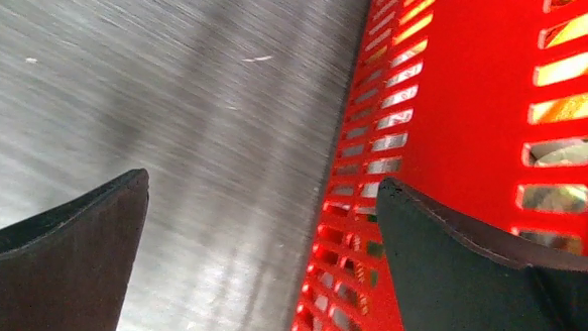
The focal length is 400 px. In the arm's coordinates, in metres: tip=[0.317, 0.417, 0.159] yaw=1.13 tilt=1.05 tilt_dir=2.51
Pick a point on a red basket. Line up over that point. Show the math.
Red basket: pixel (470, 80)
Going straight down, the gripper lands at: (198, 186)
Gap right in the picture ≈ 0.099 m
Gap up in the picture ≈ 0.049 m
Picture right, in the arm's axes = (cos(yaw), sin(yaw)) = (cos(1.13), sin(1.13)) = (0.427, 0.904)
Picture up, in the arm's axes = (-sin(yaw), cos(yaw)) = (-0.904, 0.427)
Move = gap right · picture right + gap up · picture up = 0.099 · (0.427, 0.904) + 0.049 · (-0.904, 0.427) = (-0.002, 0.110) m
New position = tip + move = (0.317, 0.417) + (-0.002, 0.110) = (0.315, 0.527) m
Distance to move = √((-0.002)² + 0.110²) = 0.110 m
Lined up before the move (within 0.02 m)? 0.110 ≥ 0.02, so no
